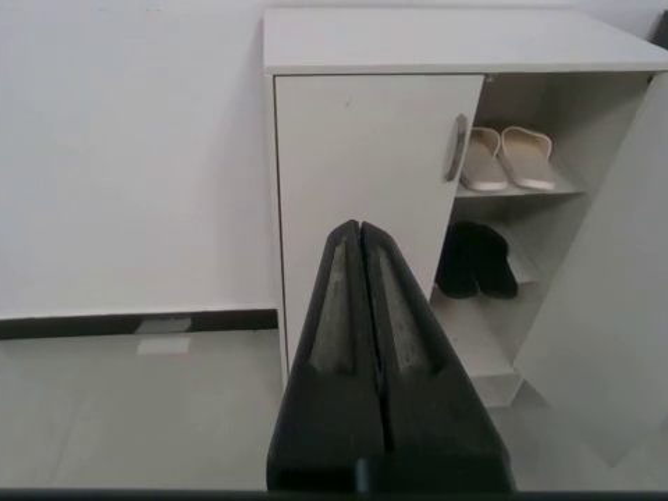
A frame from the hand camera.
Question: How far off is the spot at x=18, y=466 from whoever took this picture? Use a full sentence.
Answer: The distance between the camera and the spot at x=18, y=466 comes out to 90.8 centimeters.

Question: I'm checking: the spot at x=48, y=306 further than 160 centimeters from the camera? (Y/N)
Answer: N

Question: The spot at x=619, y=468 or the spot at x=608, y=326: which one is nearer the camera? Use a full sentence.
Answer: Of the spot at x=619, y=468 and the spot at x=608, y=326, the lower depth value goes to the spot at x=608, y=326.

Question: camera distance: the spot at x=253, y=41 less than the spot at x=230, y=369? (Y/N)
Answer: Y

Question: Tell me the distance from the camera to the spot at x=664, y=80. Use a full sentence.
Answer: The distance between the lens and the spot at x=664, y=80 is 63.0 centimeters.

